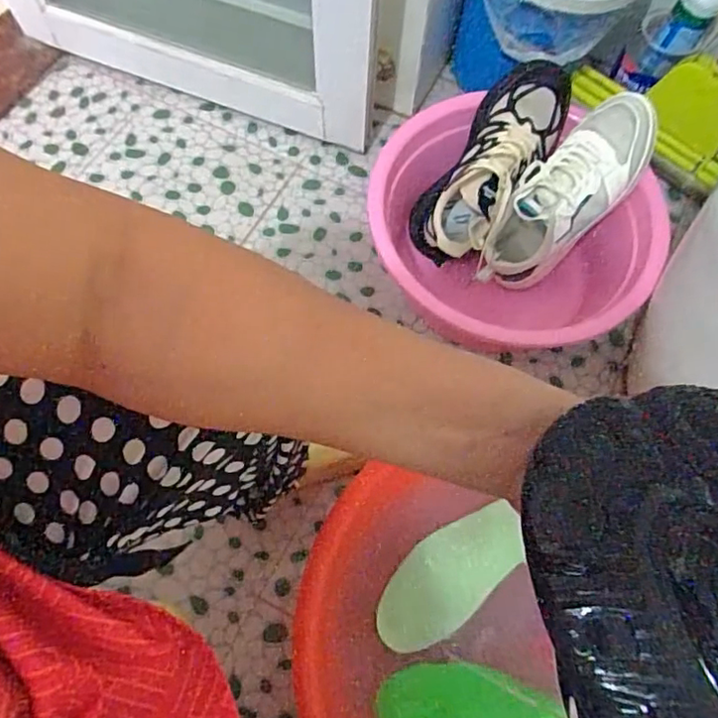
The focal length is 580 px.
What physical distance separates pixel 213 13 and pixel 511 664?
96.5cm

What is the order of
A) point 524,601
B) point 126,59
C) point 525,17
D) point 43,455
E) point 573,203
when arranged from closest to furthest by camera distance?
point 43,455 → point 524,601 → point 573,203 → point 525,17 → point 126,59

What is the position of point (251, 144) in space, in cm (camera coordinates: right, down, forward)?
(-18.6, -37.1, 100.0)

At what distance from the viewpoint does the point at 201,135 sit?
101.3 cm

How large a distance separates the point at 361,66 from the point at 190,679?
2.650ft

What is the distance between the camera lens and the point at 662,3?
3.127 feet

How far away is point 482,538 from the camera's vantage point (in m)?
0.67

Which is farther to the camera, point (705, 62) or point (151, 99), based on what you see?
point (151, 99)

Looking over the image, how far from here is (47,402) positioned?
32.3cm

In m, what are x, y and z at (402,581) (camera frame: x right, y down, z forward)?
(0.050, 0.257, 0.667)

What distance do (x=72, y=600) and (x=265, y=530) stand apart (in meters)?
0.39

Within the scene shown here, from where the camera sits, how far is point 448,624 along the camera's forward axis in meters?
0.65

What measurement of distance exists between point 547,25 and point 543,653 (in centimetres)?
84.6

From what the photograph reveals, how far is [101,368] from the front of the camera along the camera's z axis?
0.26 metres

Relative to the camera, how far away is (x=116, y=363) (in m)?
0.25

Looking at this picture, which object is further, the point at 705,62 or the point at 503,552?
the point at 705,62

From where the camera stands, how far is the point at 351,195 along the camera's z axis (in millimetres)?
960

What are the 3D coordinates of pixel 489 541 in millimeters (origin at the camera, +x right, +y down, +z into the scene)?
(151, 212, 668)

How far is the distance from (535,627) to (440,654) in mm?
110

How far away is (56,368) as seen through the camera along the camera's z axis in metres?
0.26

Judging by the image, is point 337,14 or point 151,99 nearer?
point 337,14

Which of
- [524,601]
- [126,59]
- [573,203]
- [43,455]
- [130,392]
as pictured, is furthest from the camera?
[126,59]

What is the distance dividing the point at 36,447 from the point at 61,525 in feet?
0.20
